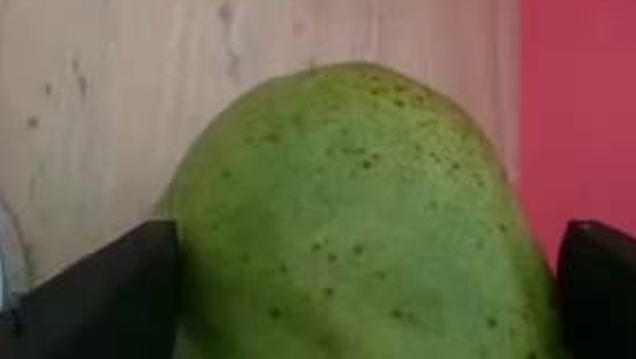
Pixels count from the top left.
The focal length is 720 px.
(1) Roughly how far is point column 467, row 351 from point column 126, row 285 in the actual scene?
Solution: around 4.2 centimeters
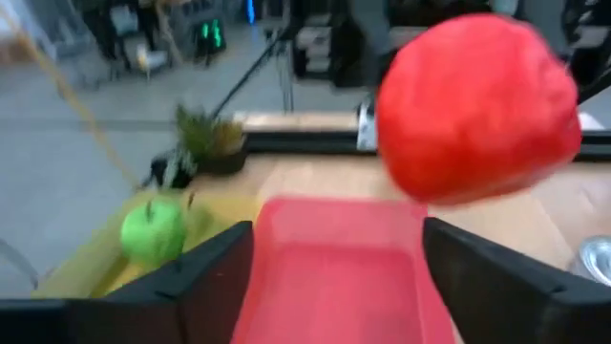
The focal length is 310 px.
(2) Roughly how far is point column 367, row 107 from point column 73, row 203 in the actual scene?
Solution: around 209.6 centimeters
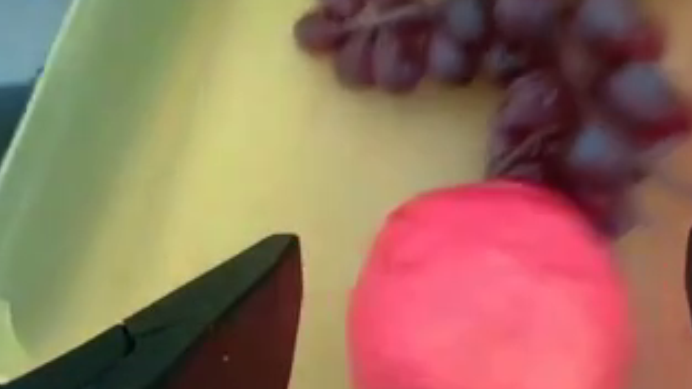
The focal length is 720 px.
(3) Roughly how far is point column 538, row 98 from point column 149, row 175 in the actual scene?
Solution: around 13.4 centimeters
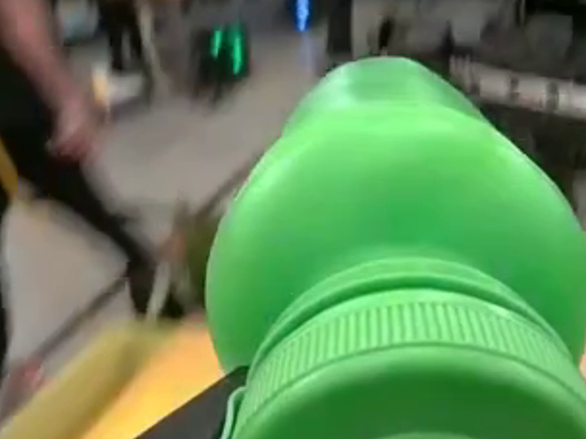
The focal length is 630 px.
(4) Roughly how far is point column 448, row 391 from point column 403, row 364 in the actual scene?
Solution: around 0.6 centimeters
